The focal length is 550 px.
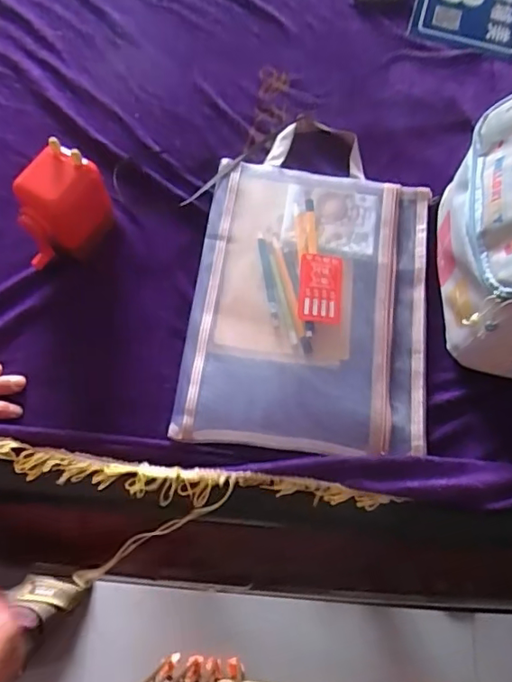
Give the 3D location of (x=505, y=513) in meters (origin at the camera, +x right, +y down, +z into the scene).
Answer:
(0.226, 0.156, 0.486)

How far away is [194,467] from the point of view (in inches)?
19.94

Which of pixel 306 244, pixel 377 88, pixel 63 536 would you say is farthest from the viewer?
pixel 377 88

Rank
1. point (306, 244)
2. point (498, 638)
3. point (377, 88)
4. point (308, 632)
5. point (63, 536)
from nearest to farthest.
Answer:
point (63, 536)
point (306, 244)
point (377, 88)
point (498, 638)
point (308, 632)

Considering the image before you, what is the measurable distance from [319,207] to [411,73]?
0.252 metres

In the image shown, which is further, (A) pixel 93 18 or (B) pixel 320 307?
(A) pixel 93 18

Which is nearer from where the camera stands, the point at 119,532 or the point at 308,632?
the point at 119,532

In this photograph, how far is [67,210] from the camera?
0.545 metres

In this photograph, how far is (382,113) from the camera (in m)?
0.686

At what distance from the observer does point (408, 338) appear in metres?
0.553

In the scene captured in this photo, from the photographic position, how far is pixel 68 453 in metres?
0.511

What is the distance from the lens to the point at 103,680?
1.238 meters

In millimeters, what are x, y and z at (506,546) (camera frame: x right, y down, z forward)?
(234, 192, 502)

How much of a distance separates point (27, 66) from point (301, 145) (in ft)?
1.175

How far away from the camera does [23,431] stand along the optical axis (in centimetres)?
51.6

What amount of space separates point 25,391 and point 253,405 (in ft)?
0.724

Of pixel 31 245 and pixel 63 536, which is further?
pixel 31 245

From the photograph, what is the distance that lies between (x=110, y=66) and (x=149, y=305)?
0.342 metres

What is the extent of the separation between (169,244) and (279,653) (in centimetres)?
105.8

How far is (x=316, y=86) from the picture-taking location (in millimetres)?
691

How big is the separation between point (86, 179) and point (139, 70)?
0.248 m

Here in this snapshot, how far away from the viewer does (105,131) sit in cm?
66.7

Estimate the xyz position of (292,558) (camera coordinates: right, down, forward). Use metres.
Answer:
(0.036, 0.217, 0.541)
